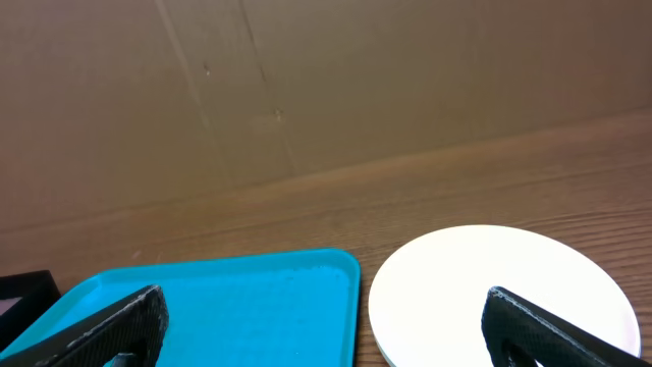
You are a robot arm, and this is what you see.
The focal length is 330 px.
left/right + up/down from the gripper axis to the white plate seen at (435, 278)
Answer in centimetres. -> In the gripper frame, pointing the fingers straight at the white plate seen at (435, 278) calls for a shift of 10.8 cm to the right and 14.7 cm down.
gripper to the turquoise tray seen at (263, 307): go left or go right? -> Left!
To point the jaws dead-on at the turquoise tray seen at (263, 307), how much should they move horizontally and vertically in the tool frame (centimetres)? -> It's 6.5 cm to the left and 19.6 cm down.
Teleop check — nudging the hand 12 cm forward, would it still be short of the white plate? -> Yes.
